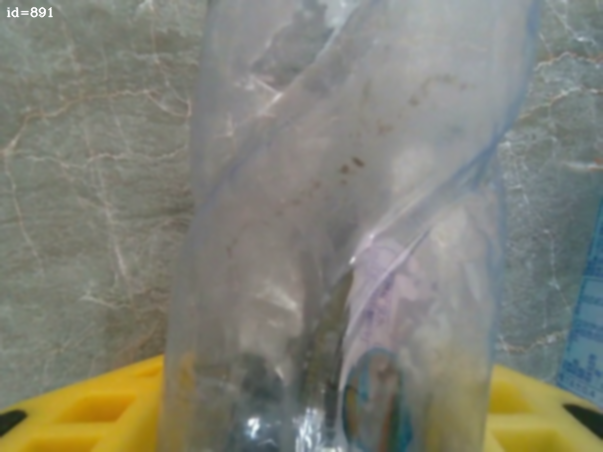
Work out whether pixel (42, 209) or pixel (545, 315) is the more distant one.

pixel (545, 315)

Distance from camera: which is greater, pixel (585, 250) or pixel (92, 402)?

pixel (585, 250)

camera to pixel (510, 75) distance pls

11.0 cm

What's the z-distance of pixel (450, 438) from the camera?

5.8 cm

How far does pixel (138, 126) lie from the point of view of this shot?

9.0 cm

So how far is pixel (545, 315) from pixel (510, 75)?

7.4 cm

